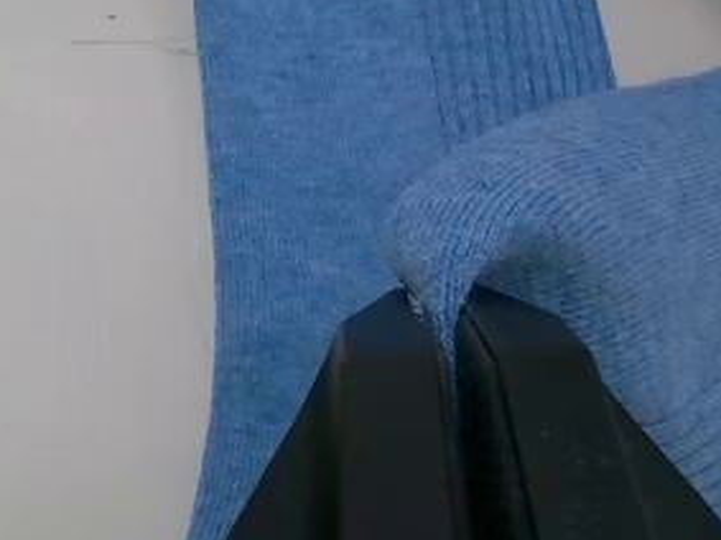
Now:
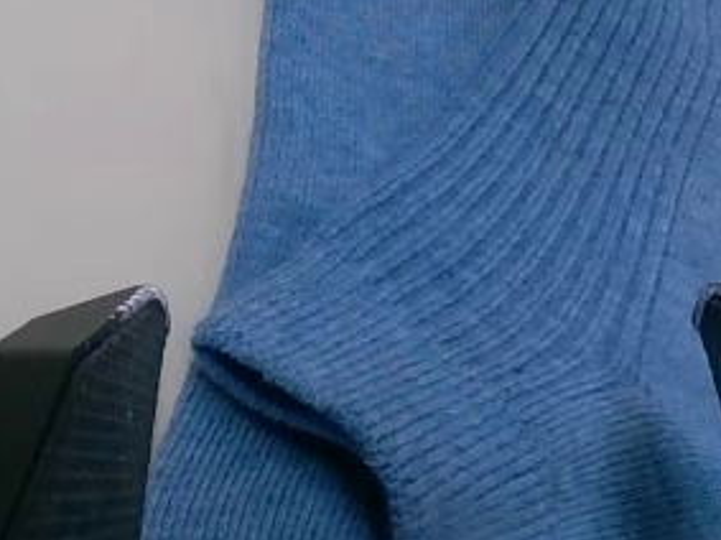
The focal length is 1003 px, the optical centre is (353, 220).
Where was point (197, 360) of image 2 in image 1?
[203, 490]
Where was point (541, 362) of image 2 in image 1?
hidden
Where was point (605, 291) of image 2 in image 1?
hidden
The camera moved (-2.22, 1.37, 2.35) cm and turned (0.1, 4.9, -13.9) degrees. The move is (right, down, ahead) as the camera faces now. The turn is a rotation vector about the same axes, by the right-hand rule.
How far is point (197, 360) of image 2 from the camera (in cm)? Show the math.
Match in image 1: (203, 490)
Lens distortion: small
Without the rotation = (203, 490) rotated by (-0.1, -4.9, 13.9) degrees = (52, 442)
Disparity in x = 52 - 197 = -145 px
Pixels from centre = 52 - 353 = -301 px
Depth = (focal length × move right - pixels from centre × move ahead) / disparity = (1003 × (-2.22) - (-301) × 2.35) / (-145) = (-2226.66 - (-707.35)) / (-145) = -1519.31 / (-145) = 10.5 cm
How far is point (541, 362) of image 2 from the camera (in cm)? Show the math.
Match in image 1: hidden, so can't triangulate
Depth by eye ≈ 11.1 cm
